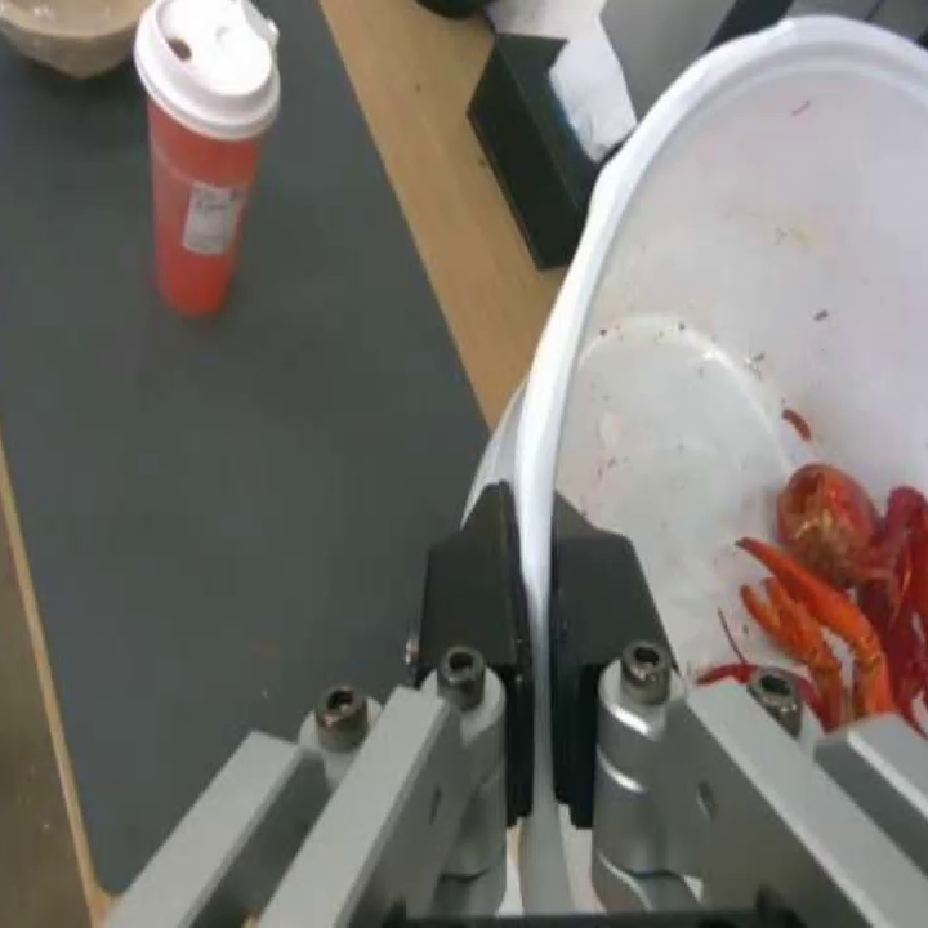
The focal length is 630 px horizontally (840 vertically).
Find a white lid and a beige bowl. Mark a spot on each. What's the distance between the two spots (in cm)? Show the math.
White lid: pixel (204, 53), depth ≈ 39.5 cm
Beige bowl: pixel (79, 36), depth ≈ 51.2 cm
Difference across the image ≈ 16.9 cm
Depth difference = 51.2 - 39.5 = 11.7 cm
Distance = sqrt(difference across the image^2 + depth difference^2) = sqrt(16.9^2 + 11.7^2) = 20.6 cm
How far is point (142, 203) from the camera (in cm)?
56.4
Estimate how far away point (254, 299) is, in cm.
58.3
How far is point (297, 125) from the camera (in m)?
0.685
